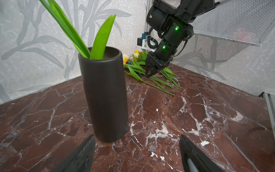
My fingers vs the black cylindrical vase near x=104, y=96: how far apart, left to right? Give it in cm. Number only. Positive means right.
-5.7
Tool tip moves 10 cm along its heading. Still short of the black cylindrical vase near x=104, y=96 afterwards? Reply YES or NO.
NO.
